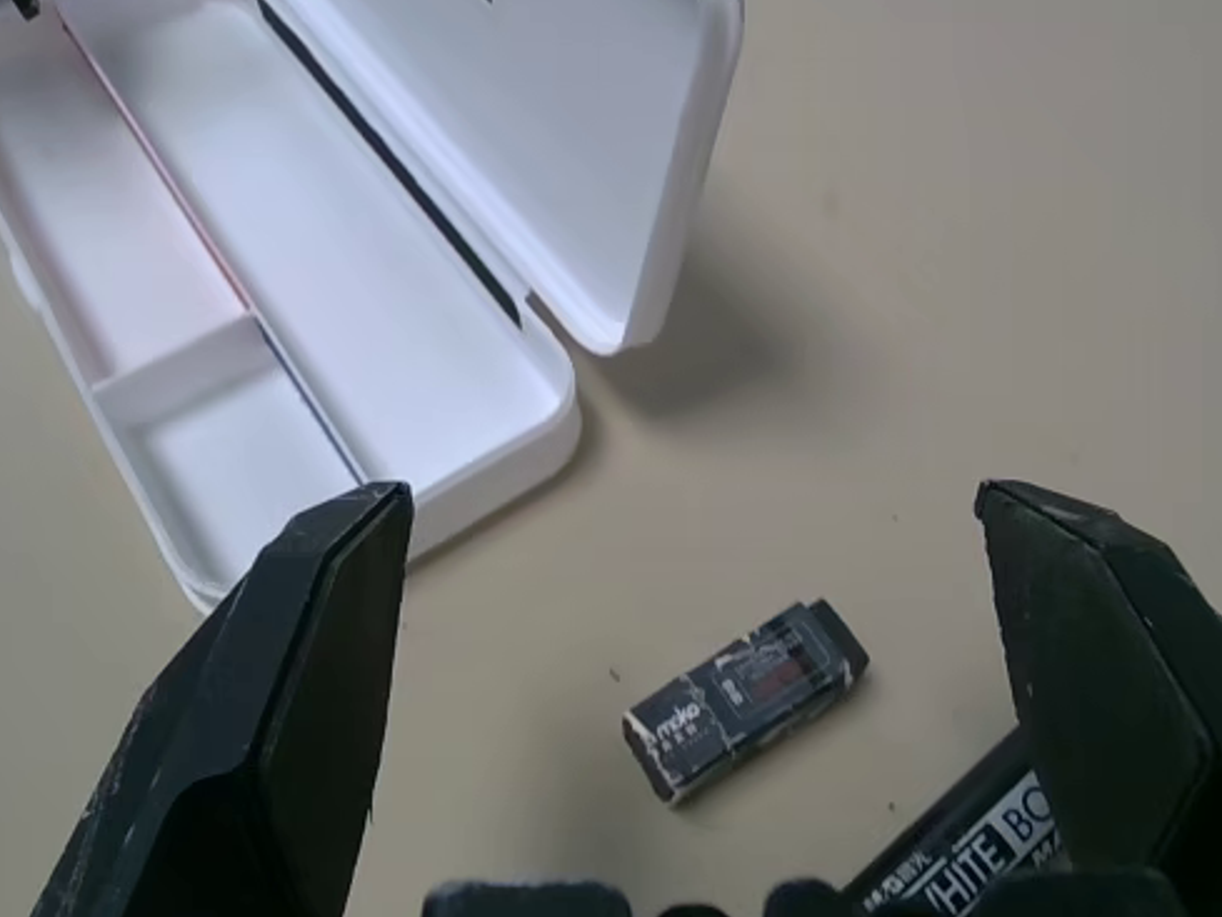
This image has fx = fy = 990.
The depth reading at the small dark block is 6.6 inches.
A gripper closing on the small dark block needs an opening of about 0.6 inches.
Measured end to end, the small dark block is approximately 1.7 inches.
